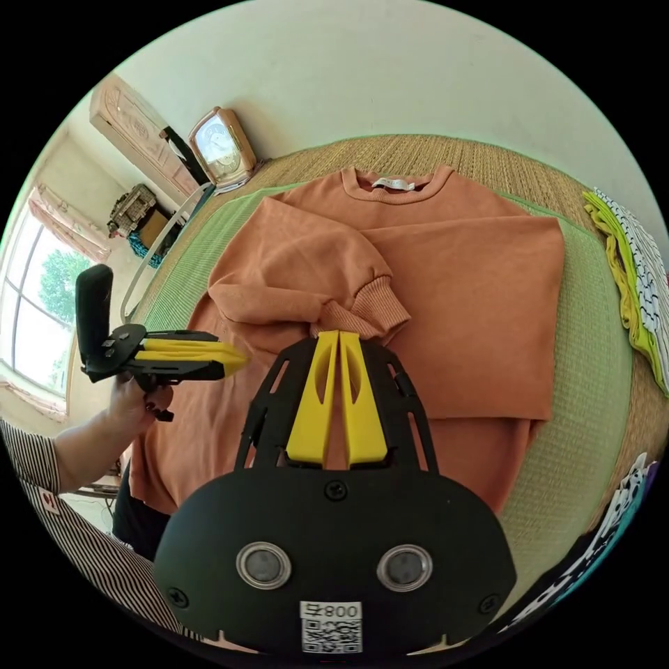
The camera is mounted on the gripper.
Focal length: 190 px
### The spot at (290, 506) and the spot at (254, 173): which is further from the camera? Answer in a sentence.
Depth comparison of the spot at (290, 506) and the spot at (254, 173): the farther is the spot at (254, 173).

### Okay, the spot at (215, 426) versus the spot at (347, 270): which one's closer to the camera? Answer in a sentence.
Of the spot at (215, 426) and the spot at (347, 270), the camera is closer to the spot at (347, 270).

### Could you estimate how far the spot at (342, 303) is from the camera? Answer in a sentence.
The depth of the spot at (342, 303) is 19.1 cm.

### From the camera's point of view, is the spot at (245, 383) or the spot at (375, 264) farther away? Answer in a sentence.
Between the spot at (245, 383) and the spot at (375, 264), the one that lies farther from the camera is the spot at (245, 383).

